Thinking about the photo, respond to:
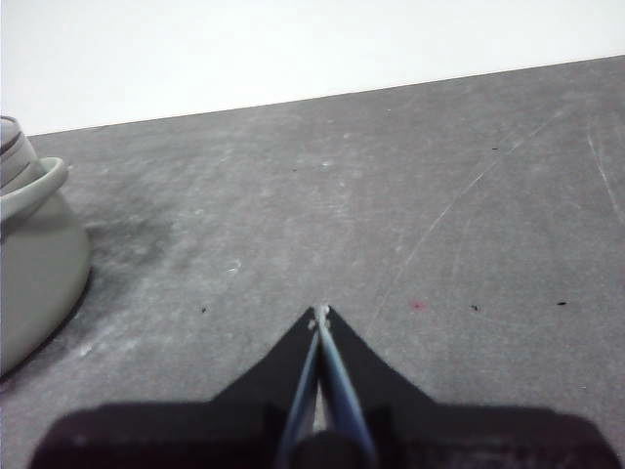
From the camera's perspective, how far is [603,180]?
38.5cm

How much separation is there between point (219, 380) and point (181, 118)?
2.038 feet

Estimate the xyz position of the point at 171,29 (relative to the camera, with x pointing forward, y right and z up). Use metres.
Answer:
(0.724, -0.243, 0.333)

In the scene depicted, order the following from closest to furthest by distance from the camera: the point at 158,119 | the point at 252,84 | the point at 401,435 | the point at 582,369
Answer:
1. the point at 401,435
2. the point at 582,369
3. the point at 252,84
4. the point at 158,119

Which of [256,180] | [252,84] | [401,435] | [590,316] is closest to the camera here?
[401,435]

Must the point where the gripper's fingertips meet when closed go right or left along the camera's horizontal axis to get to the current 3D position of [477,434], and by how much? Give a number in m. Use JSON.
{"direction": "right", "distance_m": 0.019}

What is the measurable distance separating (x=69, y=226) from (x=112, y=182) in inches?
10.14

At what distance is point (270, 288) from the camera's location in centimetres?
34.3

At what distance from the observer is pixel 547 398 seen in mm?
227

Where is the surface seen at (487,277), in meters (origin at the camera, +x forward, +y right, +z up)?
(0.308, 0.117, -0.031)

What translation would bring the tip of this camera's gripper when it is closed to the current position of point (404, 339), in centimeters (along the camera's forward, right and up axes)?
(14.2, 5.3, -4.1)

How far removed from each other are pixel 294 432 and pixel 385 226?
12.28 inches

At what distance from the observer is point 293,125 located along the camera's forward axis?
2.139 ft

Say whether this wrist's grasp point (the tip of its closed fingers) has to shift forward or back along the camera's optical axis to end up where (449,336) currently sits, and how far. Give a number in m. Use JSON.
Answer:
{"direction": "forward", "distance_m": 0.138}

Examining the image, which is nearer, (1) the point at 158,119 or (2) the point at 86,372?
(2) the point at 86,372

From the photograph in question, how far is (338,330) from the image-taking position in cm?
11.2

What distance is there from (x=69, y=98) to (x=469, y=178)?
744 mm

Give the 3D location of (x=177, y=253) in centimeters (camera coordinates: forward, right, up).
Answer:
(40.9, -13.3, -1.9)

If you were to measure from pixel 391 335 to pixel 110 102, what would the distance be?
74.6cm

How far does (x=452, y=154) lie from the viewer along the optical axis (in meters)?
0.478

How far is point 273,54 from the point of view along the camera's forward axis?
725 mm

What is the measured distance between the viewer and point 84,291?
0.383 m

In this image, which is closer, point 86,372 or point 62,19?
point 86,372

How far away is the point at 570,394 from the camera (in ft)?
0.745

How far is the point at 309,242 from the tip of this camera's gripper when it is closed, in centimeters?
25.3

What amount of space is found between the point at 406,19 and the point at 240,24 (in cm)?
26.0

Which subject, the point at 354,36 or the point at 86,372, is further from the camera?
the point at 354,36
